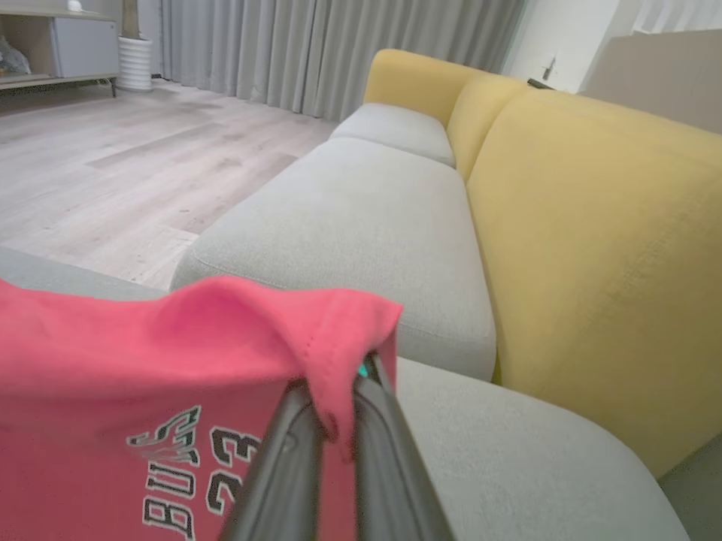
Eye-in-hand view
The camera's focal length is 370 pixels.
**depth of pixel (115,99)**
2.579m

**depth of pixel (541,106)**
1.060m

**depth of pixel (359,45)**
3.243m

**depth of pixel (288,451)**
0.061m

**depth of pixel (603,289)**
0.503m

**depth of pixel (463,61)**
3.221m

